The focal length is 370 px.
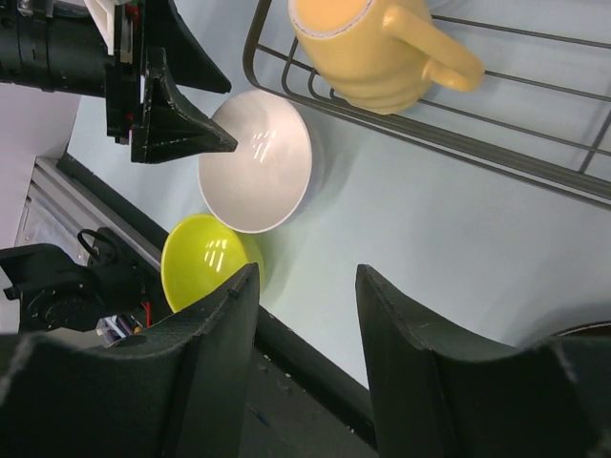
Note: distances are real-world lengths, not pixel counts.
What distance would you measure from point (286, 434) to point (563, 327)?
0.871ft

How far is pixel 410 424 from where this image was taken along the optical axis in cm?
7.3

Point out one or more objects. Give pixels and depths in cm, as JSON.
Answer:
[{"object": "yellow-orange handled mug", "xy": [372, 48], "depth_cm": 20.9}]

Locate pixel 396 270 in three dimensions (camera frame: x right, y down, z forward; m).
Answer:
(0.073, 0.033, 0.313)

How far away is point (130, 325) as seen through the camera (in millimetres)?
494

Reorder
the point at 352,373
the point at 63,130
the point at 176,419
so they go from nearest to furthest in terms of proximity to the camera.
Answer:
the point at 176,419 < the point at 352,373 < the point at 63,130

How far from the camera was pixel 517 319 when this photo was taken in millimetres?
269

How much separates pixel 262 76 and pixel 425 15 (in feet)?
0.64

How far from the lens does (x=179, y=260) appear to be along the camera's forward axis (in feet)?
1.25

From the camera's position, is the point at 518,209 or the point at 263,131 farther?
the point at 263,131

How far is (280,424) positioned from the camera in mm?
372

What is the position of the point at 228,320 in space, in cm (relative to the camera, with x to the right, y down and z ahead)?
(-2.2, 2.4, 10.0)

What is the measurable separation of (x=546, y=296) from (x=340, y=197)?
176 millimetres

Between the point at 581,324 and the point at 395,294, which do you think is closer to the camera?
the point at 395,294

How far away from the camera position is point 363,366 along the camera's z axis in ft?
1.09

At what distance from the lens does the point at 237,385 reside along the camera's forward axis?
110 millimetres

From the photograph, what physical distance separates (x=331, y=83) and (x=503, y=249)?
0.564 ft

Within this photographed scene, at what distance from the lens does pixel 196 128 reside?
0.28 metres
